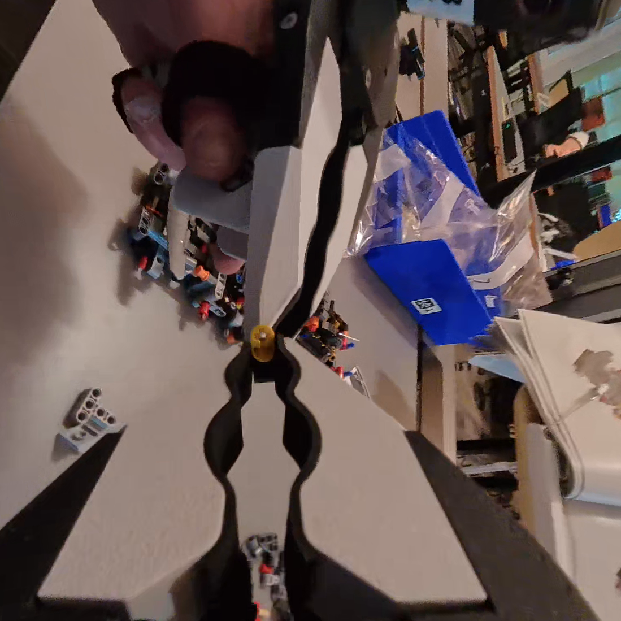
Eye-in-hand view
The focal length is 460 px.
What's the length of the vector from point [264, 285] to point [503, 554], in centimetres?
Approx. 10.9 centimetres
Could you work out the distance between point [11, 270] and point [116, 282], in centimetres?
Approx. 6.3 centimetres
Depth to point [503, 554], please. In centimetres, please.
Approx. 6.8 centimetres
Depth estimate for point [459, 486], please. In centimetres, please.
Approx. 8.0 centimetres
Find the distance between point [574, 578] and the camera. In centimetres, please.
Approx. 38.0 centimetres
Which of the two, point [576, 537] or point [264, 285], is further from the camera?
Point [576, 537]
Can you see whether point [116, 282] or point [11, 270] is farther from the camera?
Point [116, 282]
